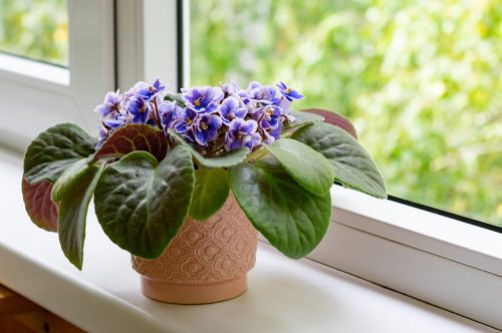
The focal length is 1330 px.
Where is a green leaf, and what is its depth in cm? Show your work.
Pixel: (145, 200)
Opposite edges: (116, 244), (181, 146)
Span in pixels = sqrt((181 - 116)^2 + (244 - 146)^2) = 118 px
Physical span ≈ 9.9 cm
Depth = focal length * physical span / span in pixels = 1330 * 9.9 / 118 = 111.6 cm
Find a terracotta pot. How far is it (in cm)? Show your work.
Pixel: (203, 260)
Opposite edges: (146, 295), (254, 229)
Span in pixels = sqrt((254 - 146)^2 + (295 - 229)^2) = 127 px
Physical span ≈ 12.0 cm
Depth = focal length * physical span / span in pixels = 1330 * 12.0 / 127 = 125.7 cm
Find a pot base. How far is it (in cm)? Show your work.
Pixel: (193, 291)
Opposite edges: (142, 291), (245, 290)
Span in pixels = sqrt((245 - 142)^2 + (291 - 290)^2) = 103 px
Physical span ≈ 10.0 cm
Depth = focal length * physical span / span in pixels = 1330 * 10.0 / 103 = 129.1 cm
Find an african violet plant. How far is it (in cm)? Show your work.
Pixel: (194, 168)
Opposite edges: (25, 177), (368, 158)
Span in pixels = sqrt((368 - 25)^2 + (177 - 158)^2) = 344 px
Physical span ≈ 30.9 cm
Depth = focal length * physical span / span in pixels = 1330 * 30.9 / 344 = 119.5 cm
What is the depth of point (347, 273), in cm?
140.5
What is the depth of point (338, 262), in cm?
141.1
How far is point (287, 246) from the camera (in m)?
1.142
